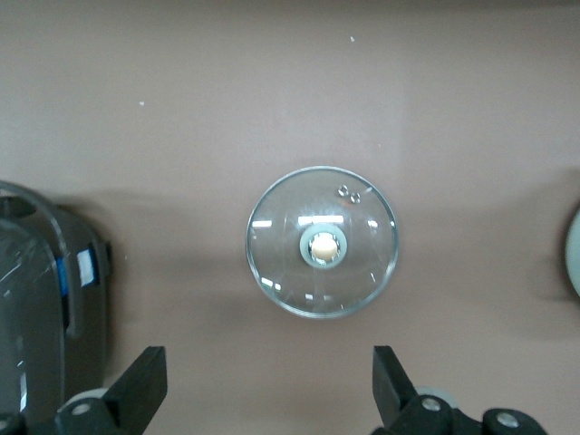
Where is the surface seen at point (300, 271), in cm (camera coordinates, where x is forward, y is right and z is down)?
(56.2, 1.2, 8.0)

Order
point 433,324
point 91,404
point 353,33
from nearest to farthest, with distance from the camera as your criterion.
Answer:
point 91,404, point 353,33, point 433,324

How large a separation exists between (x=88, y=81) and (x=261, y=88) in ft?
0.889

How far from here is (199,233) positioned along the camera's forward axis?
559 mm

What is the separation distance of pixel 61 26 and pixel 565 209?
0.832 metres

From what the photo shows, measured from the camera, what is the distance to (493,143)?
1.767ft

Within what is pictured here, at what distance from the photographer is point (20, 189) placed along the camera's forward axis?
42.3 centimetres

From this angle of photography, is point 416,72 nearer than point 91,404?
No

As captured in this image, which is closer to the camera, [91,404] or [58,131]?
[91,404]

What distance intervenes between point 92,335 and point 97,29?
1.510 feet

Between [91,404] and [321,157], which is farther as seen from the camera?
[321,157]

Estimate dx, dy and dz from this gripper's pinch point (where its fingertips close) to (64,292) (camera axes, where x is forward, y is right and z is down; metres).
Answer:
(0.268, -0.273, 0.026)

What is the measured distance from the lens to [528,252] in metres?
0.551

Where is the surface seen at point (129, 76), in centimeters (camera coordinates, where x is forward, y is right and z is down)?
(54.1, -25.4, -22.5)

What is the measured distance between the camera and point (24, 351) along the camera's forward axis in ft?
1.344

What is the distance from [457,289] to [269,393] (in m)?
0.349

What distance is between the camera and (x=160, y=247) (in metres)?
0.562

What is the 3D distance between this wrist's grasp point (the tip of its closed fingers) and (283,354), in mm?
437

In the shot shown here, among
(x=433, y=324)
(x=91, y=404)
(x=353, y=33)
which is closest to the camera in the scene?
(x=91, y=404)

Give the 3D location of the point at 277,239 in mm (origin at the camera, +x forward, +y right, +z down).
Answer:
(558, -24, 29)

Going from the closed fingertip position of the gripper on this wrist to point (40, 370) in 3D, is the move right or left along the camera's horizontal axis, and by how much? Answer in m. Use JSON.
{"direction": "left", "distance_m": 0.291}

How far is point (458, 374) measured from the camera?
1.866 feet

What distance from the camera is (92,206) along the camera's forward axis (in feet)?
1.831

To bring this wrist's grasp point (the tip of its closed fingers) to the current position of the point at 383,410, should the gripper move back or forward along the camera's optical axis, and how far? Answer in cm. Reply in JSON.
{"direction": "back", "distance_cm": 3.4}

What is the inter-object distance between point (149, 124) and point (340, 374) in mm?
503

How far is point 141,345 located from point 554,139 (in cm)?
73.2

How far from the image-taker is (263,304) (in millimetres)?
567
